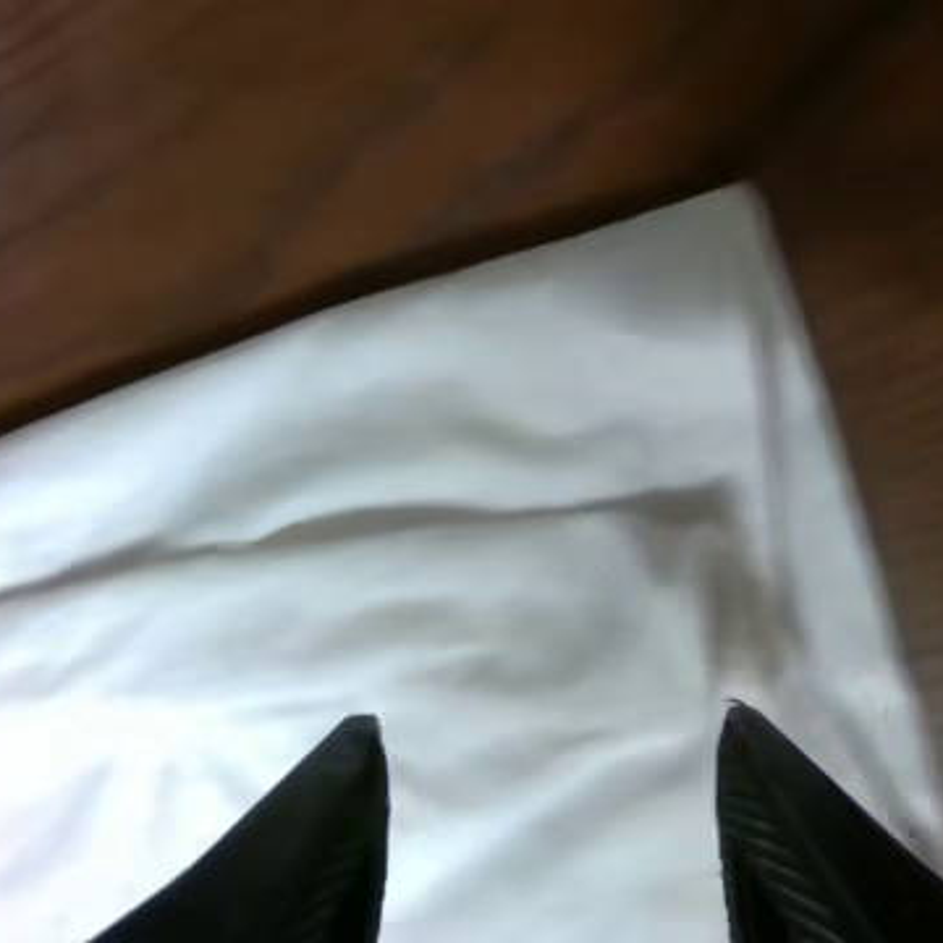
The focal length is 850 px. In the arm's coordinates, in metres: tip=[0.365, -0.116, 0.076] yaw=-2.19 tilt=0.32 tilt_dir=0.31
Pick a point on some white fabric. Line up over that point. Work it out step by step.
White fabric: pixel (467, 514)
Going straight down, the gripper lands at: (654, 545)
Gap right in the image ≈ -0.041 m
Gap up in the image ≈ 0.003 m
Image right, in the arm's axes = (cos(yaw), sin(yaw)) = (cos(-2.19), sin(-2.19)) = (-0.580, -0.814)
Image up, in the arm's axes = (-sin(yaw), cos(yaw)) = (0.814, -0.580)
Move = gap right × image right + gap up × image up = -0.041 × (-0.580, -0.814) + 0.003 × (0.814, -0.580) = (0.026, 0.032) m
New position = tip + move = (0.365, -0.116) + (0.026, 0.032) = (0.391, -0.084) m
Distance to move = √(0.026² + 0.032²) = 0.041 m
Lined up already (within 0.02 m)? 0.041 ≥ 0.02, so no
